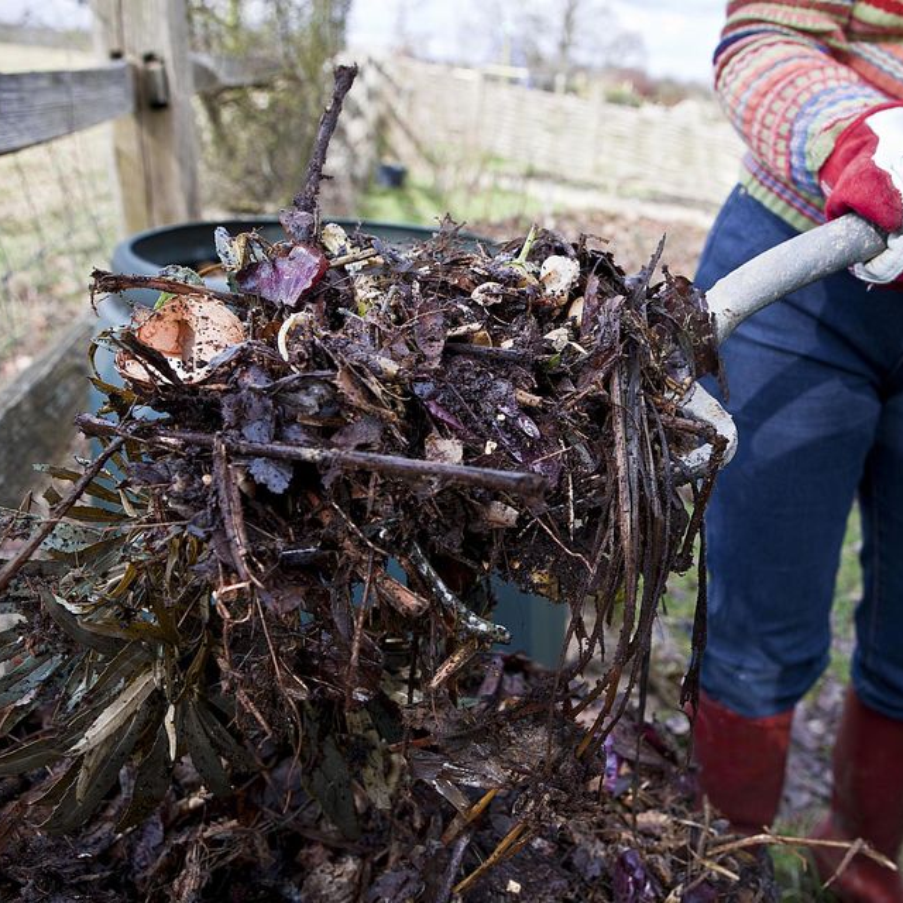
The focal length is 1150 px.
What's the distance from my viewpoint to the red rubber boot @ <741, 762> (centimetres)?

108.6

